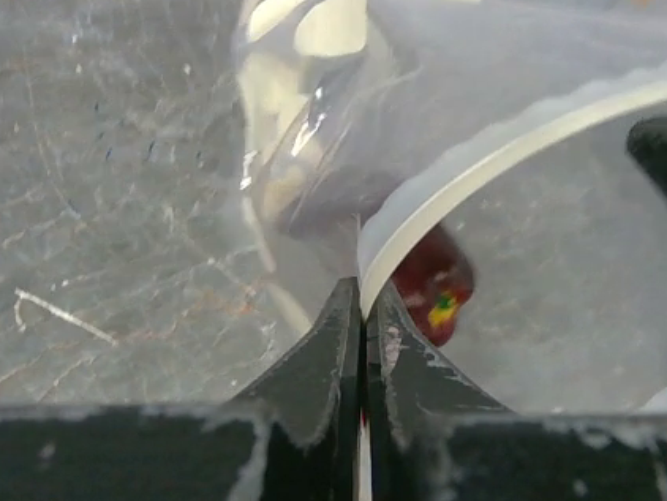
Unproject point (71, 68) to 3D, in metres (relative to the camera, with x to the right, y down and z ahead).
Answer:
(-0.181, -0.127, 0.432)

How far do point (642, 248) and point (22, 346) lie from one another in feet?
1.444

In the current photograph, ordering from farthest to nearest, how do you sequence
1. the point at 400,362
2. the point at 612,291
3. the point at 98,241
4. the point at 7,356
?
the point at 612,291
the point at 98,241
the point at 7,356
the point at 400,362

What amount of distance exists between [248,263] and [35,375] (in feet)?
0.465

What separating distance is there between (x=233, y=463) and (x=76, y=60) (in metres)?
0.459

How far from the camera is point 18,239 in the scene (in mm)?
398

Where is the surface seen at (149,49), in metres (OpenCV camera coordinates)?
(-0.132, -0.145, 0.444)

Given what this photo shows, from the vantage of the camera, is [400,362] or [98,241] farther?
[98,241]

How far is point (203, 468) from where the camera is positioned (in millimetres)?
33

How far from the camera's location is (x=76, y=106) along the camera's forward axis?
0.425 m

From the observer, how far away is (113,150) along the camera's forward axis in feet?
1.384

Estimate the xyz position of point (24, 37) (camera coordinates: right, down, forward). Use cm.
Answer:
(-21.5, -14.9, 43.2)

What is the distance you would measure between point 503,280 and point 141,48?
310 mm

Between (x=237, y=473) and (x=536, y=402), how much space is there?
16.85 inches

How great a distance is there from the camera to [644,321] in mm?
453

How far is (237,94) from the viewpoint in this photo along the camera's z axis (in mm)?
446

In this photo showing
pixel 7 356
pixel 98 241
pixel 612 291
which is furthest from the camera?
pixel 612 291

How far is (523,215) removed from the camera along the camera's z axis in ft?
1.507

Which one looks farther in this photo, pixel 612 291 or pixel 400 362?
pixel 612 291

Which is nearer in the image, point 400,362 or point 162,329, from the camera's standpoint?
point 400,362

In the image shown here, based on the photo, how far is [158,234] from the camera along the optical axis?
412 mm

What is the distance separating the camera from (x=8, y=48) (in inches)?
16.87

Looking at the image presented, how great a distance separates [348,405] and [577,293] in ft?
1.353
